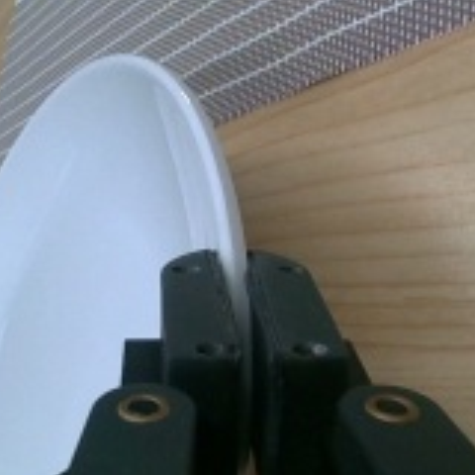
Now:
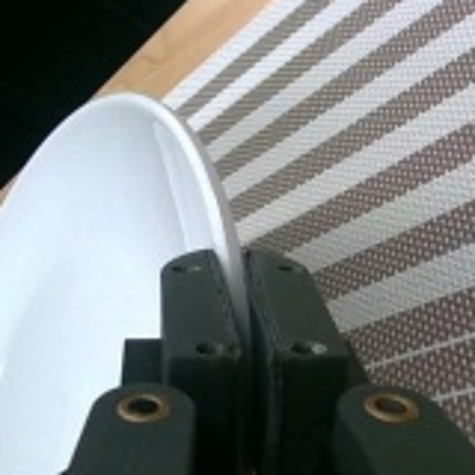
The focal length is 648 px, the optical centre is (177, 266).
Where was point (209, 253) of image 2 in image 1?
moved
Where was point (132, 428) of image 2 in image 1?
on the gripper
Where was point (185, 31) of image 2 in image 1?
out of view
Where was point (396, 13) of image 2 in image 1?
out of view
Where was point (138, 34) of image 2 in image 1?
out of view
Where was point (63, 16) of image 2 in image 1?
out of view
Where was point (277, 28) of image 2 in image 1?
out of view
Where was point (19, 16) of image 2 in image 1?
out of view
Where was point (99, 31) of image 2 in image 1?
out of view
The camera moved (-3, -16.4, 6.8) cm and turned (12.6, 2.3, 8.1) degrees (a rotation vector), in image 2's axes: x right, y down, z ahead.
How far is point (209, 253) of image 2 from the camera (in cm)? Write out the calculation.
Match in image 1: it moved, so can't triangulate
Estimated depth: about 10.2 cm
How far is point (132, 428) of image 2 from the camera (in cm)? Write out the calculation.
Match in image 1: it moves with the camera, so can't triangulate
Estimated depth: about 6.5 cm
